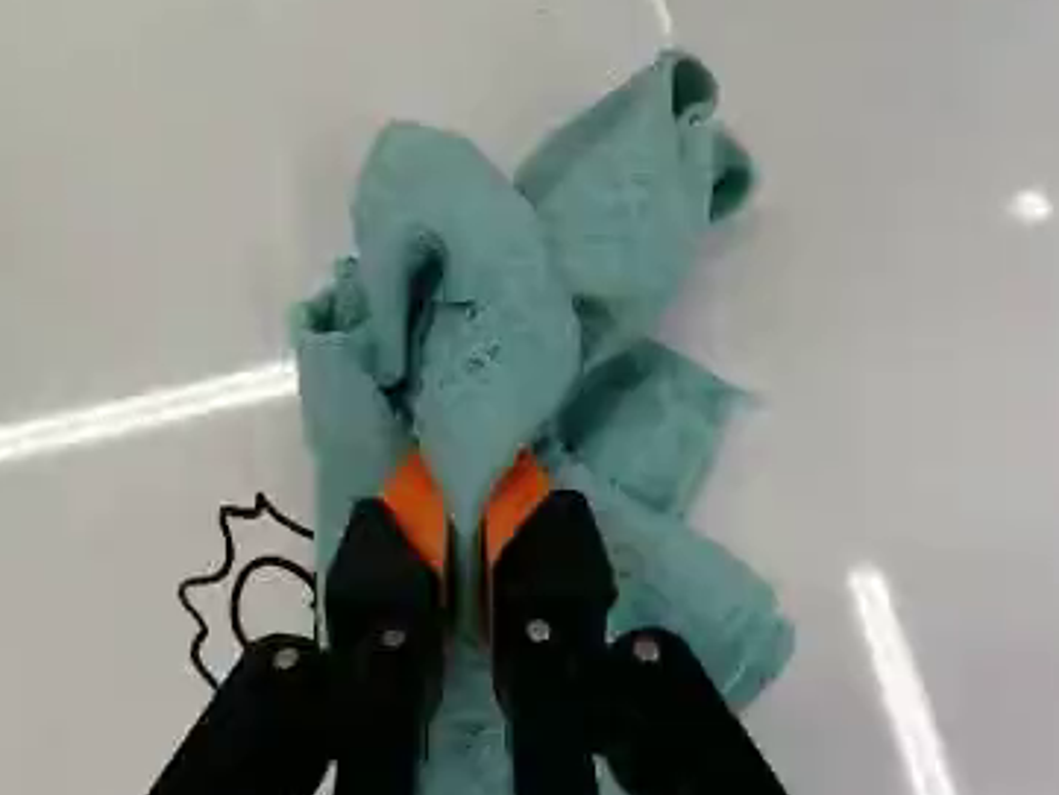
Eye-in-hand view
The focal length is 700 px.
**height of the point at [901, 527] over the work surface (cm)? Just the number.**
0.0

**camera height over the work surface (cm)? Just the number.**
23.1

